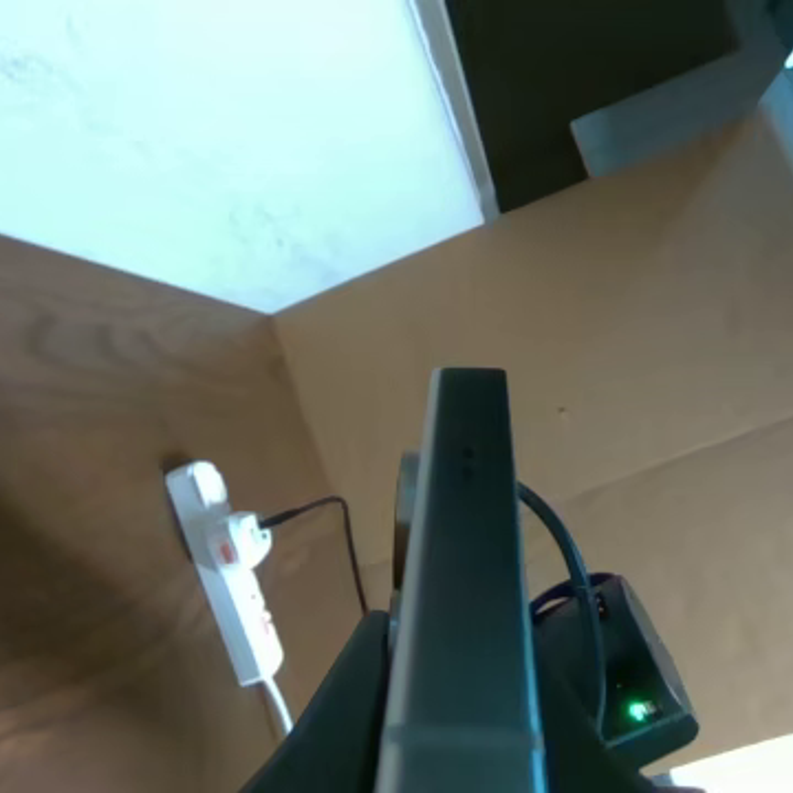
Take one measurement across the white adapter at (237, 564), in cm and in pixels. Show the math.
Physical size ≈ 20.7 cm
Edge pixels: (198, 460), (277, 668)
Apparent size = √((277 - 198)² + (668 - 460)²) = 222 px
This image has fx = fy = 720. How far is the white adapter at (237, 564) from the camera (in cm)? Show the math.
Depth = focal length · physical size / apparent size = 720 · 20.7 / 222 = 67.1 cm
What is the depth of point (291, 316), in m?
1.088
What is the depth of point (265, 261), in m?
0.850
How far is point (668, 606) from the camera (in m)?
0.987
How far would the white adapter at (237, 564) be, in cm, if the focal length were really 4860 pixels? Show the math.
Depth = focal length · physical size / apparent size = 4860 · 20.7 / 222 = 453.2 cm
